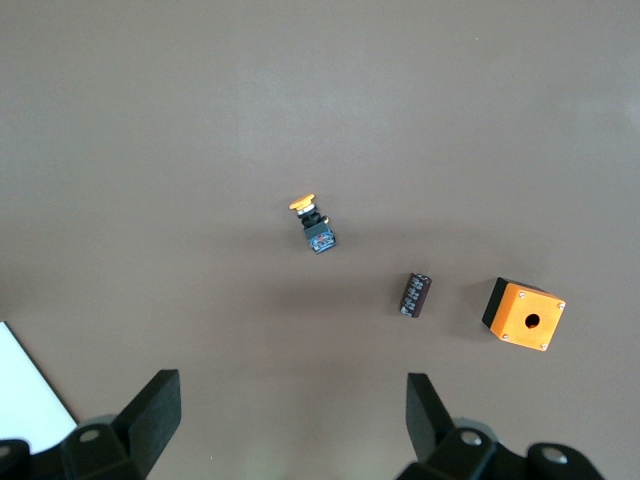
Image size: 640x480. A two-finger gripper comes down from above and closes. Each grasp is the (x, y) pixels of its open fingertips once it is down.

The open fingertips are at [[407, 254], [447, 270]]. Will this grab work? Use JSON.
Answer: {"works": false, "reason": "misses"}

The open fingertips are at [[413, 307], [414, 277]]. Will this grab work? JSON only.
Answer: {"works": false, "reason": "too_narrow"}

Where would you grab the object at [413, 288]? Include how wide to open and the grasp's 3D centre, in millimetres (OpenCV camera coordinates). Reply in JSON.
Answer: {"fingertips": [[399, 288], [428, 297]], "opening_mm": 47, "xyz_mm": [138, 77, 583]}

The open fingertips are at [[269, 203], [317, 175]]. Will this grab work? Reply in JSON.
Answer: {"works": false, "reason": "misses"}

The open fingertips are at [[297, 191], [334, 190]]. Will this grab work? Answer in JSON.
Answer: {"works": false, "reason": "slips"}

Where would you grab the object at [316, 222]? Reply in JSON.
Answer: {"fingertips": [[297, 230], [333, 213]]}

